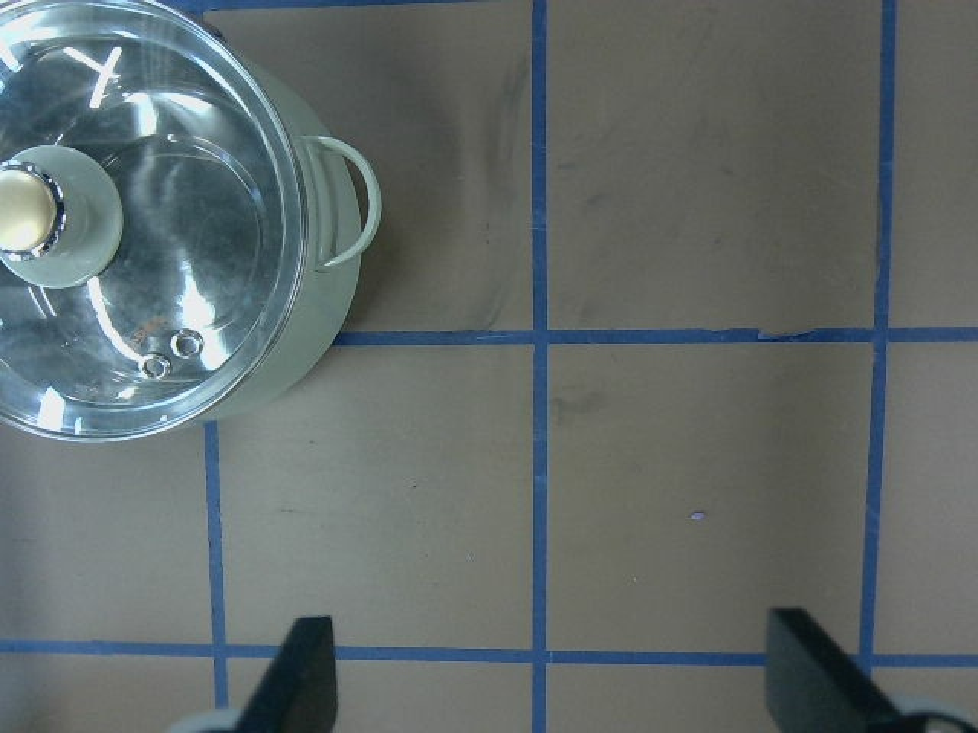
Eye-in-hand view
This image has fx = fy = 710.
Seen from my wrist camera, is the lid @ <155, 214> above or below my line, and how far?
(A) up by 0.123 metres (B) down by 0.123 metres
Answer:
A
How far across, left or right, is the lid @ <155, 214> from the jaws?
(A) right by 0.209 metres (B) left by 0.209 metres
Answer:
B
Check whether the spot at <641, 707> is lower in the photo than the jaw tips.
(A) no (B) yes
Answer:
B
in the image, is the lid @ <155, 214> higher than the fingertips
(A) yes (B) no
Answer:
A
